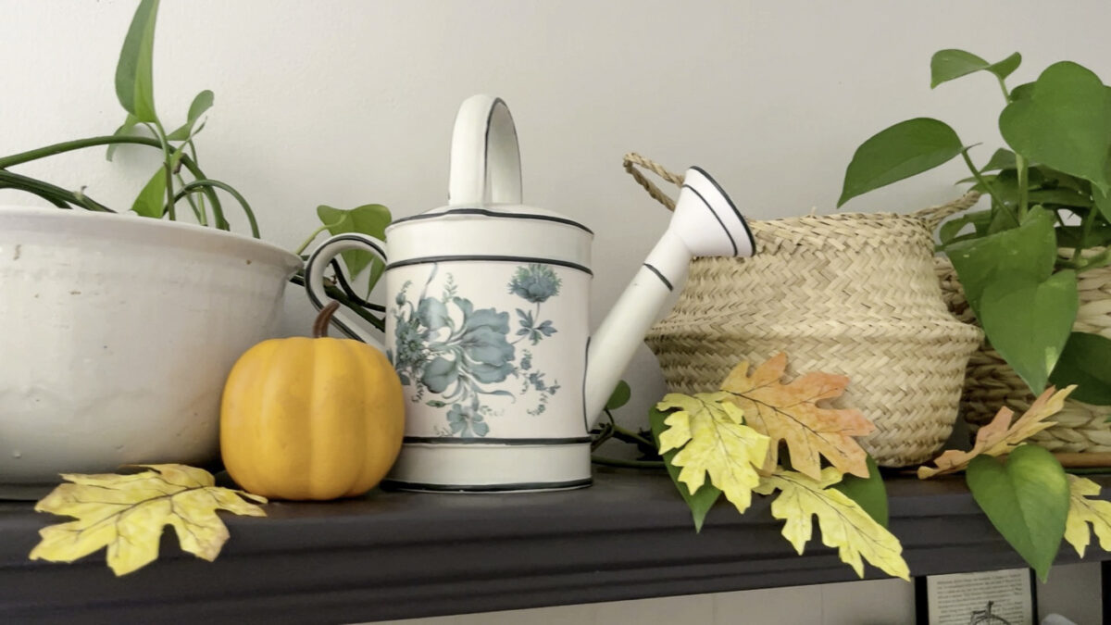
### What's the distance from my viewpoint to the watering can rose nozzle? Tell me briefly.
About 69.5cm from the camera.

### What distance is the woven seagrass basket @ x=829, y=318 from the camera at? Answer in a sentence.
Its depth is about 74.2cm.

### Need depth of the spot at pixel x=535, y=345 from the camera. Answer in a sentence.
That's 64.9cm.

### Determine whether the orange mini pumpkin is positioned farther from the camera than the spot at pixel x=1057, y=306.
no

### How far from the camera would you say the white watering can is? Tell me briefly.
Estimated at 64.6cm.

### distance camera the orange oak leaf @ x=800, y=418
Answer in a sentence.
The camera is 68.7cm from the orange oak leaf @ x=800, y=418.

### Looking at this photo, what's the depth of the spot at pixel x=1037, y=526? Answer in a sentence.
The camera is 65.9cm from the spot at pixel x=1037, y=526.

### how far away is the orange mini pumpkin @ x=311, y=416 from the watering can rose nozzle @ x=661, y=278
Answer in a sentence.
That's roughly 26.3cm.

